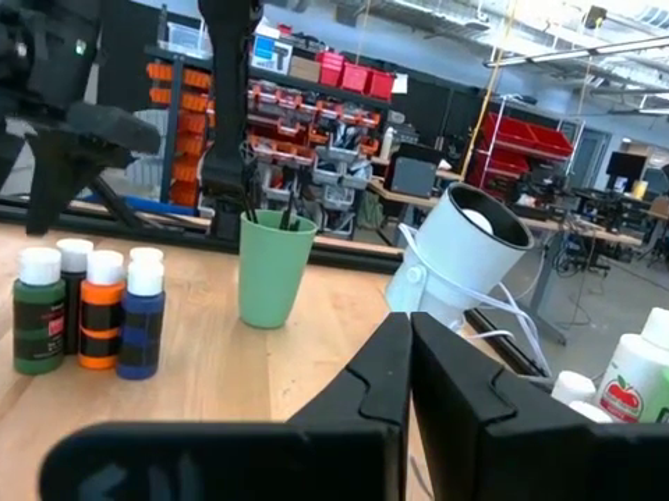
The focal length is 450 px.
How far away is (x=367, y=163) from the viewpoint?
7.582ft

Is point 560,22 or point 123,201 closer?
point 123,201

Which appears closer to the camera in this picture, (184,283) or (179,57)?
(184,283)

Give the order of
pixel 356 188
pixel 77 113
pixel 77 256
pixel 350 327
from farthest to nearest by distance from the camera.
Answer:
pixel 356 188, pixel 350 327, pixel 77 256, pixel 77 113

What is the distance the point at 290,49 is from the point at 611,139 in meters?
4.27

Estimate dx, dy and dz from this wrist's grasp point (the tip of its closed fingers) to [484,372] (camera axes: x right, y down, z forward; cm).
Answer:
(0.7, 0.0, -3.6)

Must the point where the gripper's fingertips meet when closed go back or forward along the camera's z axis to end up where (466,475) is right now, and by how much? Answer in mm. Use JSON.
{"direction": "back", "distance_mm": 44}

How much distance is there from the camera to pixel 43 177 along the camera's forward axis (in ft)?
1.03

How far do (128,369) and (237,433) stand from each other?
40.3 centimetres

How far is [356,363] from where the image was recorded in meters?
0.08

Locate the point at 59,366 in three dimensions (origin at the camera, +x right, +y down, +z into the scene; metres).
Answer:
(-0.231, 0.098, 0.394)

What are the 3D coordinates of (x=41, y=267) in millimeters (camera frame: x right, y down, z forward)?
(-225, 13, 362)

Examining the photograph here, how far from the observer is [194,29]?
8.323 ft

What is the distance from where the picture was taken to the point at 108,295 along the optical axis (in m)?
0.38

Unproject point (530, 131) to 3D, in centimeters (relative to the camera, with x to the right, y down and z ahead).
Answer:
(173.2, -105.2, 390.7)

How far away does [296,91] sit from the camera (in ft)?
7.14

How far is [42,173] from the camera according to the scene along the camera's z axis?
0.31m

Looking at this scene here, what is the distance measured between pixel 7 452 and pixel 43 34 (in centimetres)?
27.3

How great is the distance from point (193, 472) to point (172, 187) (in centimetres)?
276.0

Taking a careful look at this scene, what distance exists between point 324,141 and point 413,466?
6.708ft

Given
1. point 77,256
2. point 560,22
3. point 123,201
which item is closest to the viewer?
point 77,256

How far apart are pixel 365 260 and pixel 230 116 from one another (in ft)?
1.09

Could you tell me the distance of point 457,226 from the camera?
445 mm

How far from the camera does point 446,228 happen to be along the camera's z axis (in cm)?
45.7

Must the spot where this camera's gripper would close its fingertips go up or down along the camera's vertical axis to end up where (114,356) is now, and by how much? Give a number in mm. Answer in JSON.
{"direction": "down", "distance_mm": 73}

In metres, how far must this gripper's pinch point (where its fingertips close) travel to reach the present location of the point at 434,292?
0.38

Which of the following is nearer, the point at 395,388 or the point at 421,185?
the point at 395,388
